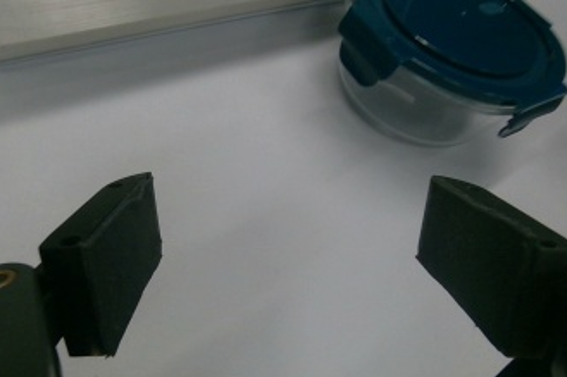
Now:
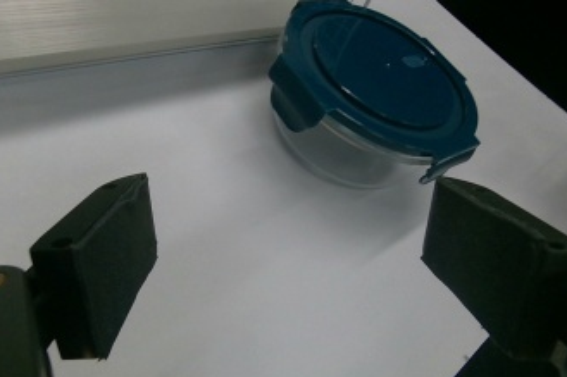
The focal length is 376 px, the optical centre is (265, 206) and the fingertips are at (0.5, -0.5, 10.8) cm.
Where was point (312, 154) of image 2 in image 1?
[381, 110]
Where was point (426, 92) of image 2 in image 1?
[506, 39]
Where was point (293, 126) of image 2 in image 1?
[364, 80]
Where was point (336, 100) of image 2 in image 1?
[410, 50]
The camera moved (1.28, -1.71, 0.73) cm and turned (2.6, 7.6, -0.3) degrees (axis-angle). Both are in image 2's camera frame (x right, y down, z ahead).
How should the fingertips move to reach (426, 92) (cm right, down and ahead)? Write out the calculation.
In image 1: (506, 39)
Lens distortion: small
Without the rotation = (506, 39) rotated by (-2.6, -7.6, 0.3) degrees = (438, 71)
Parallax in y = 71 - 92 = -21 px
Pixels from centre = 71 - 206 = -135 px
Depth = (focal length * move down - pixels from centre * move ahead) / parallax = (376 * (-1.71) - (-135) * 0.73) / (-21) = (-642.96 - (-98.55)) / (-21) = -544.41 / (-21) = 25.9 cm
Right of the camera: about 11.2 cm
Down from the camera: about -8.0 cm
From the fingertips = (right, down, depth) - fingertips = (11.2, -8.0, 25.9) - (0.5, -0.5, 10.8) = (10.7, -7.5, 15.1) cm
Is that point where the fingertips would close? no
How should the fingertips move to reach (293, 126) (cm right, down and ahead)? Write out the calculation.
In image 1: (364, 80)
Lens distortion: small
Without the rotation = (364, 80) rotated by (-2.6, -7.6, 0.3) degrees = (312, 102)
Parallax in y = 102 - 126 = -24 px
Pixels from centre = 102 - 206 = -104 px
Depth = (focal length * move down - pixels from centre * move ahead) / parallax = (376 * (-1.71) - (-104) * 0.73) / (-24) = (-642.96 - (-75.92)) / (-24) = -567.04 / (-24) = 23.6 cm
Right of the camera = (x - centre x) * depth / focal length = (293 - 265) * 23.6 / 376 = 1.8 cm
Down from the camera = (y - centre y) * depth / focal length = (126 - 206) * 23.6 / 376 = -5.0 cm
From the fingertips = (right, down, depth) - fingertips = (1.8, -5.0, 23.6) - (0.5, -0.5, 10.8) = (1.3, -4.5, 12.8) cm
Is that point where the fingertips would close? no
